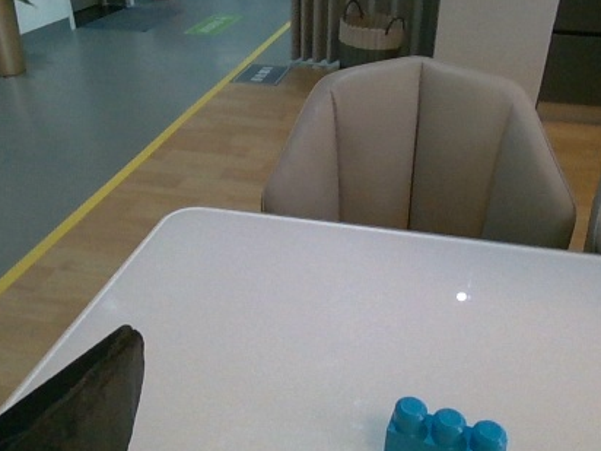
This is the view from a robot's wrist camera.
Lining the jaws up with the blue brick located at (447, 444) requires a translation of 8.5 cm right and 29.9 cm down.
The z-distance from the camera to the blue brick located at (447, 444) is 44.8 cm.
